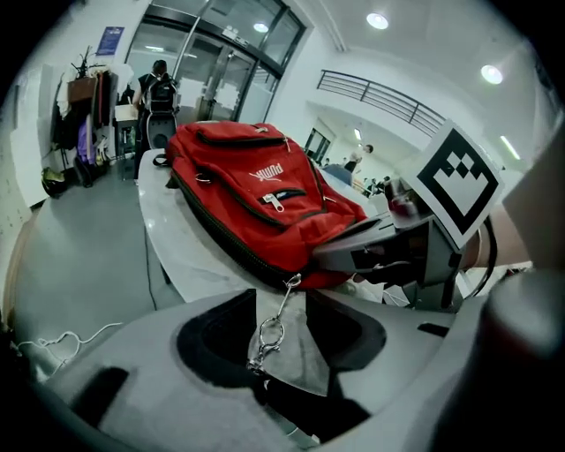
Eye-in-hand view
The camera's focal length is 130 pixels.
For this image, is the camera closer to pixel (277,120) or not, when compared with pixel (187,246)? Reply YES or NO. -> NO.
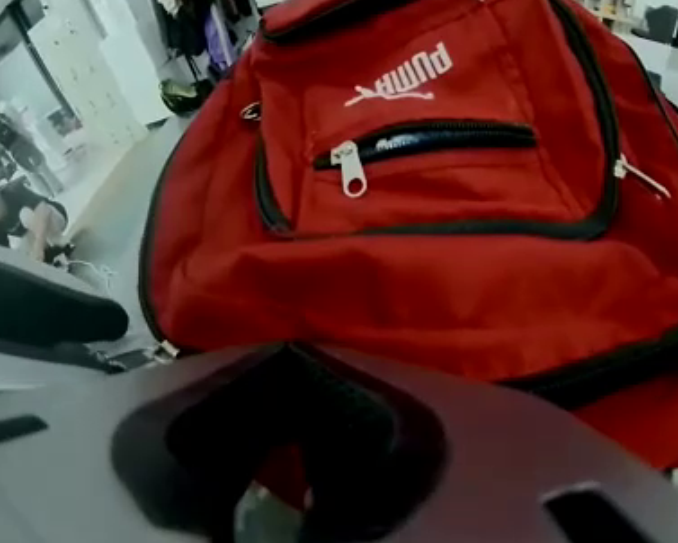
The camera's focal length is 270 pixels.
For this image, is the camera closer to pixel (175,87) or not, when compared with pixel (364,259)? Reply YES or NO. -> NO.
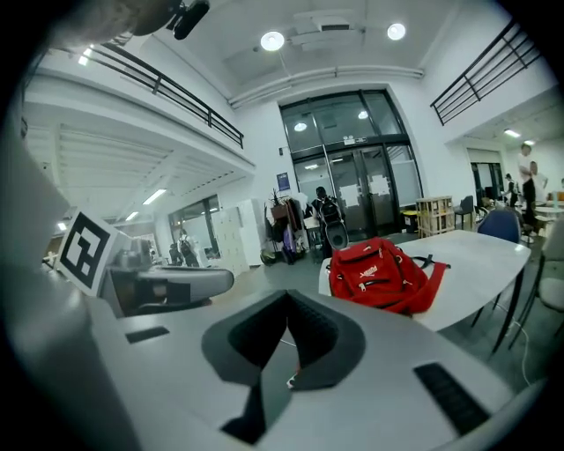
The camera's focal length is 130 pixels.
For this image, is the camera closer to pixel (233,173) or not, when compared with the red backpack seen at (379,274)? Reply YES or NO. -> NO.
